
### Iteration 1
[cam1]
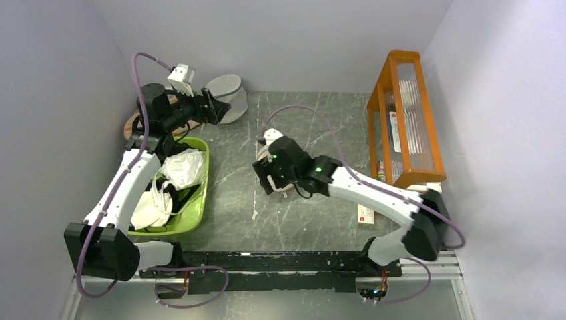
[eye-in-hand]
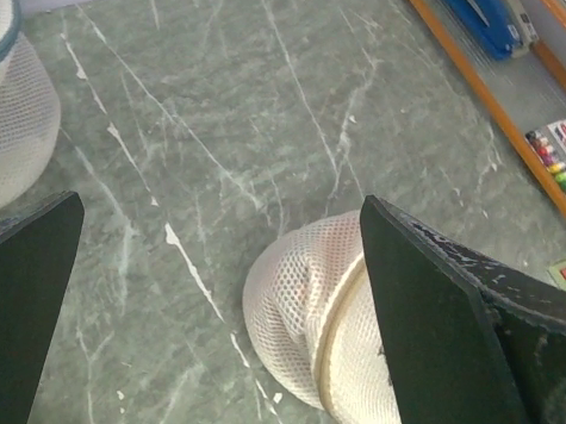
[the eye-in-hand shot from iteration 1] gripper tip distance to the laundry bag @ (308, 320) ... 23.3 cm

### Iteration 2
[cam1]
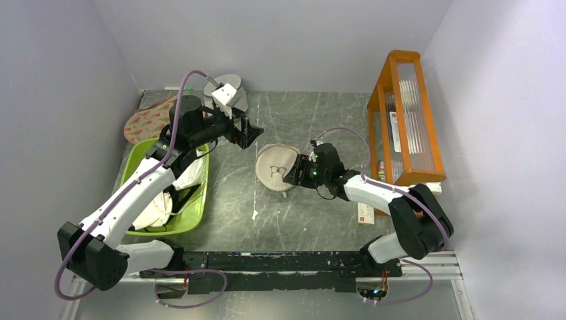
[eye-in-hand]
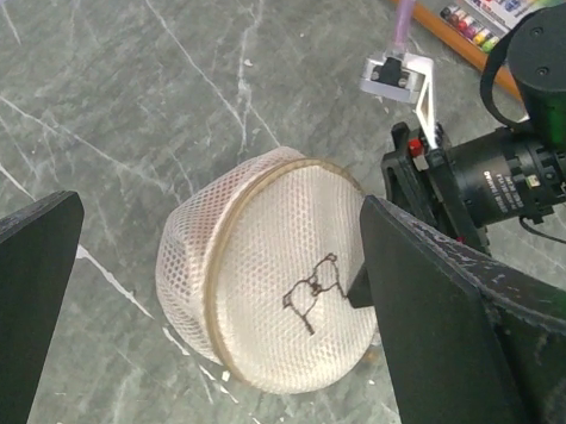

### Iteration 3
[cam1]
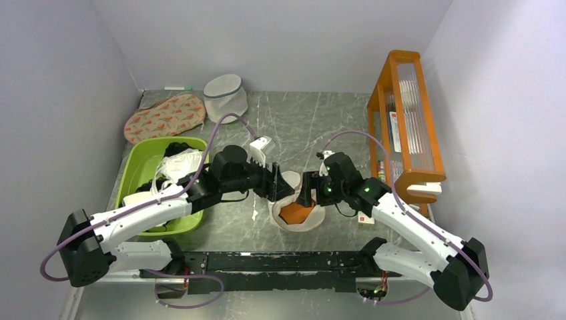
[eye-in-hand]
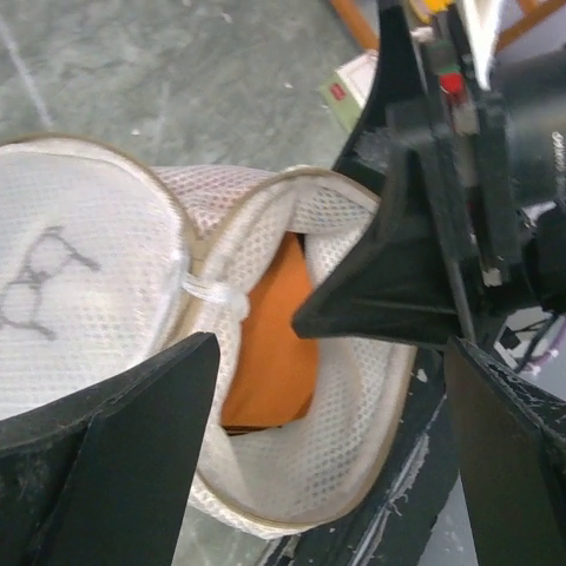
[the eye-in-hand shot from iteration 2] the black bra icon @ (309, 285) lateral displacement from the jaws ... Right by 5.3 cm
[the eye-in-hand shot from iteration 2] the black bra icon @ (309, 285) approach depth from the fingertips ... 6.8 cm
